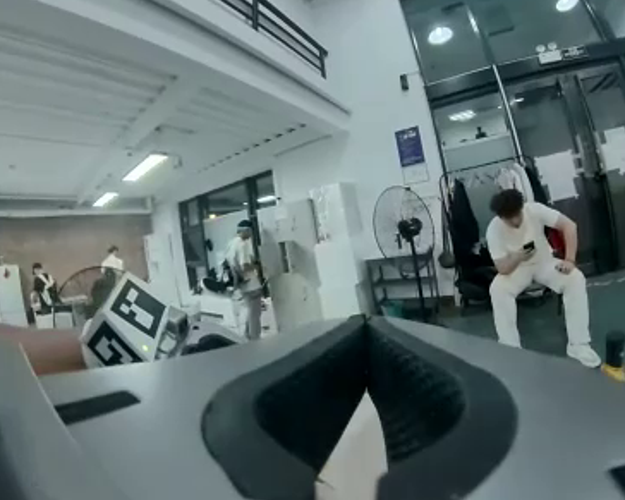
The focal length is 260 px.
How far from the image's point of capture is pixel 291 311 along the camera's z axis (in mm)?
3841

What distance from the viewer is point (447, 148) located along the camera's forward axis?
289.5 centimetres

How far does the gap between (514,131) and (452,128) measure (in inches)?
32.30

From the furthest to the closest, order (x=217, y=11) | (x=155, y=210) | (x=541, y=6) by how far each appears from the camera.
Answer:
(x=155, y=210), (x=541, y=6), (x=217, y=11)

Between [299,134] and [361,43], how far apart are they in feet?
5.552

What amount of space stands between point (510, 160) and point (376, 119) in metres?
1.838

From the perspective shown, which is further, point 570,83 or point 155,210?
point 155,210

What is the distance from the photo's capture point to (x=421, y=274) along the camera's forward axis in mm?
3136

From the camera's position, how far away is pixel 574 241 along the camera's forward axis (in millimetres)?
1292

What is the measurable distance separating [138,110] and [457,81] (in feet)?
13.014

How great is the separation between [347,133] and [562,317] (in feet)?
11.134

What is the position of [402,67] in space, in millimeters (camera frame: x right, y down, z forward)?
(1143, -2410, 2725)

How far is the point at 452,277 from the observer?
9.596 feet

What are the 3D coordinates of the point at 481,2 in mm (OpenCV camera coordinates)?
(2329, -3494, 2082)

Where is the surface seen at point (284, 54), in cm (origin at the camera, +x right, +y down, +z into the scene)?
(-35.8, -185.8, 207.1)

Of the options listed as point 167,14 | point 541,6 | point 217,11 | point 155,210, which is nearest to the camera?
point 167,14

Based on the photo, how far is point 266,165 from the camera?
4.276 m

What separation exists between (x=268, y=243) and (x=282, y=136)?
5.530 feet

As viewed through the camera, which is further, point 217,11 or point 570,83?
point 570,83

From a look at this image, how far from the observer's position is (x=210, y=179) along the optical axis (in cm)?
521.9

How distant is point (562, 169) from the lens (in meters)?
2.109

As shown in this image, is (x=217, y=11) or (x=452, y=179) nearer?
(x=217, y=11)

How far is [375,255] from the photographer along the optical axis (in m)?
3.377
